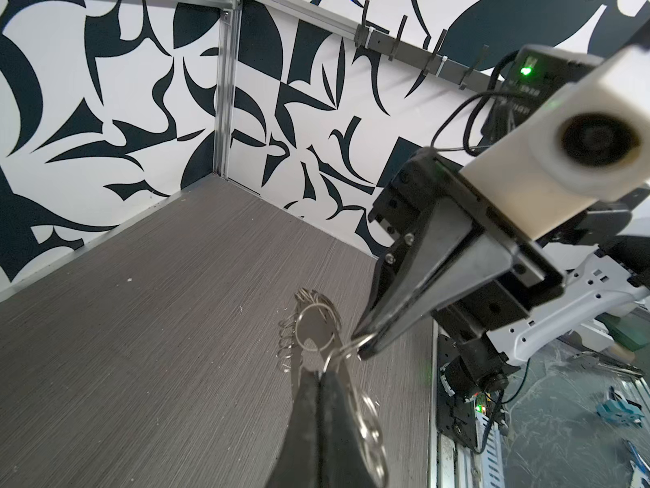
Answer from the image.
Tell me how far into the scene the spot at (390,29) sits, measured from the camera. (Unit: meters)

Roughly 0.550 m

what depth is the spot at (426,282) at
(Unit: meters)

Roughly 0.125 m

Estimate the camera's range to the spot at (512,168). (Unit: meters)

Roughly 0.135 m

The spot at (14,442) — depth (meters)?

Roughly 0.323 m

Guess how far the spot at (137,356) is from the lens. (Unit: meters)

Roughly 0.423 m

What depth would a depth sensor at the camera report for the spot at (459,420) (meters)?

Roughly 0.507 m

